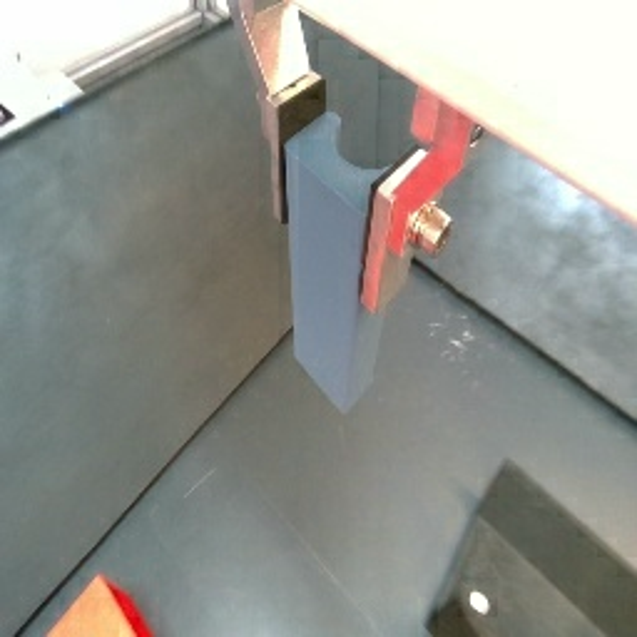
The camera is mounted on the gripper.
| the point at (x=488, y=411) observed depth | 355 millimeters. |
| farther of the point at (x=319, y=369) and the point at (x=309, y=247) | The point at (x=319, y=369). |
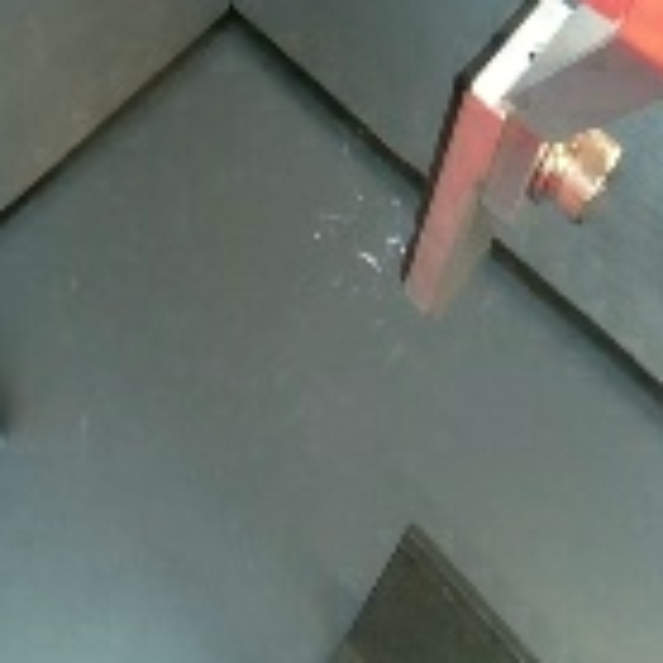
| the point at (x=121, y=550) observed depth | 283 millimeters. |
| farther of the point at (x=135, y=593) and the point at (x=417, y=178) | The point at (x=417, y=178). |
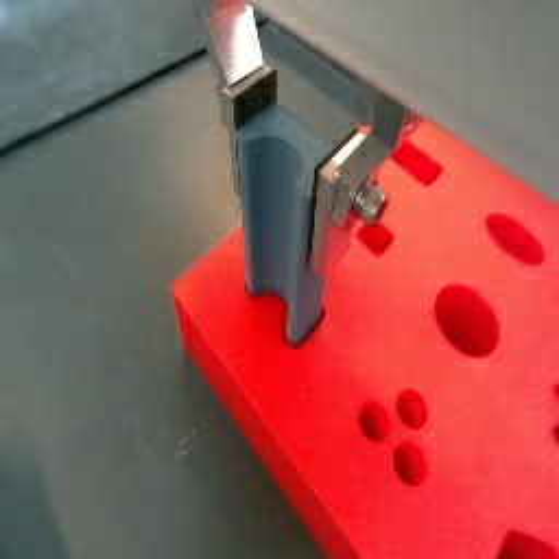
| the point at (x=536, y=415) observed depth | 168 millimeters. |
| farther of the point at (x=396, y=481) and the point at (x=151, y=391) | The point at (x=151, y=391). |
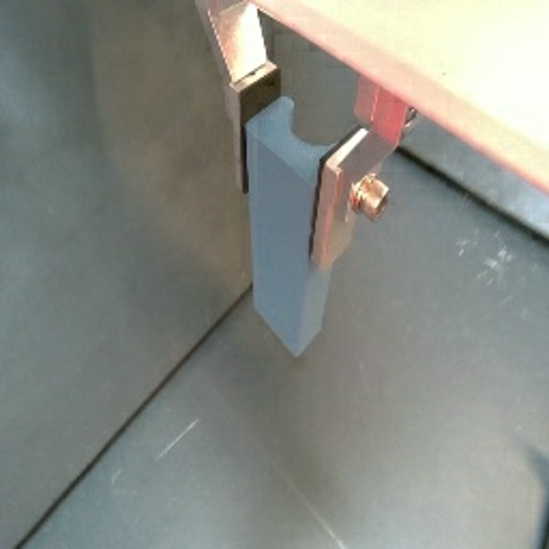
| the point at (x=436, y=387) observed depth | 224 millimeters. |
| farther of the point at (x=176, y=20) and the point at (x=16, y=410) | The point at (x=176, y=20). |
